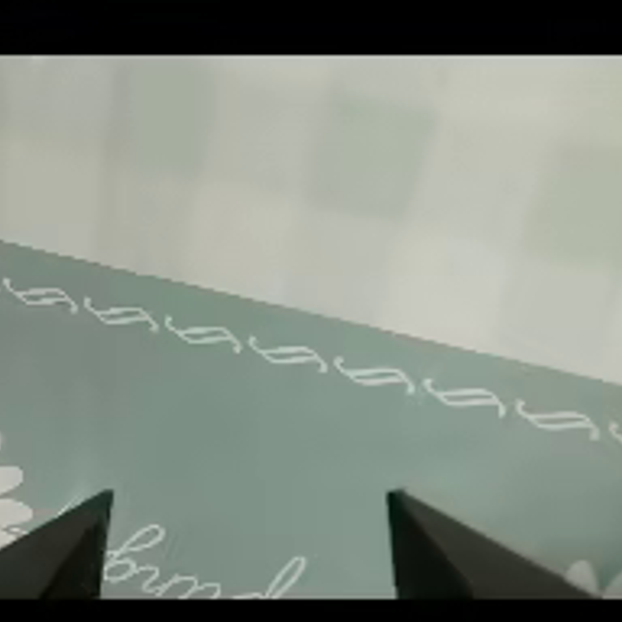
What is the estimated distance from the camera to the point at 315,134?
11.14 inches

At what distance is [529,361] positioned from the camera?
0.29 metres

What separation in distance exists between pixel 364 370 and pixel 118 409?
0.11m

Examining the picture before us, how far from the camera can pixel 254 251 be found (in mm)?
296

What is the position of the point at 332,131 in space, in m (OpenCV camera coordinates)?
(0.007, -0.066, 0.282)

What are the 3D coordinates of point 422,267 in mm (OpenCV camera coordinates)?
(42, -16, 291)

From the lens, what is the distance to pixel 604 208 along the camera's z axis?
0.28 meters

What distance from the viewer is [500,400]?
0.30 metres

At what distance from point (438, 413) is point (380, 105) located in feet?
0.40

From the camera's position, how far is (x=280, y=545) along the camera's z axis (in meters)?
0.33

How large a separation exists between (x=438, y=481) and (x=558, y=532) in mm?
53

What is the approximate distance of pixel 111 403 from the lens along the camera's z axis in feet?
1.05

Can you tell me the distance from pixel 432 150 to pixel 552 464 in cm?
13.3

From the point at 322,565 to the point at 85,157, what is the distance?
20.1 centimetres

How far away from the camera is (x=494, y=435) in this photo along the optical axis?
0.30 metres

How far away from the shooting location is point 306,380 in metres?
0.31

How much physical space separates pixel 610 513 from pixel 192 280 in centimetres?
19.3

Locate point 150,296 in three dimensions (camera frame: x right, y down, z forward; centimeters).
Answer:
(-6.7, -0.6, 30.7)
